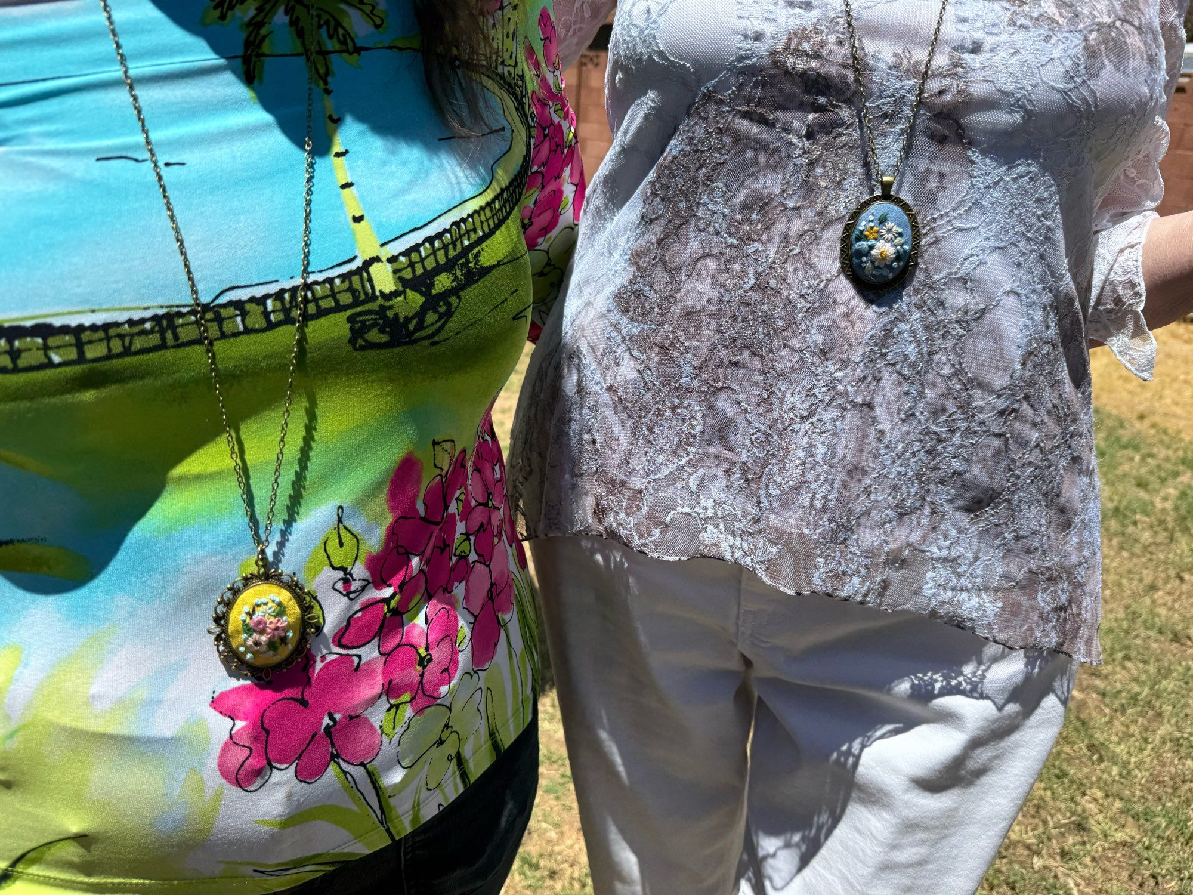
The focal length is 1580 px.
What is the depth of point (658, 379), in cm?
105.0
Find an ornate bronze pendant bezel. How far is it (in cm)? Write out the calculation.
Position in the image: (298, 629)
Opposite edges: (216, 647), (316, 598)
Apparent span = √((316 - 216)² + (647 - 598)²) = 111 px
Actual span ≈ 6.1 cm
Distance = focal length × actual span / apparent span = 1580 × 6.1 / 111 = 86.8 cm
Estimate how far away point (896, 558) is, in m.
0.994
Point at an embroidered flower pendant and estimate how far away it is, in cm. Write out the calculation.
Position in the image: (880, 241)
Opposite edges: (869, 290), (891, 178)
Apparent span = √((891 - 869)² + (290 - 178)²) = 114 px
Actual span ≈ 6.9 cm
Distance = focal length × actual span / apparent span = 1580 × 6.9 / 114 = 95.6 cm
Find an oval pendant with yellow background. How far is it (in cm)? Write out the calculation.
Position in the image: (265, 623)
Opposite edges: (219, 655), (309, 590)
Apparent span = √((309 - 219)² + (655 - 590)²) = 111 px
Actual span ≈ 6.0 cm
Distance = focal length × actual span / apparent span = 1580 × 6.0 / 111 = 85.4 cm
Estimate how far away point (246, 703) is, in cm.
86.8
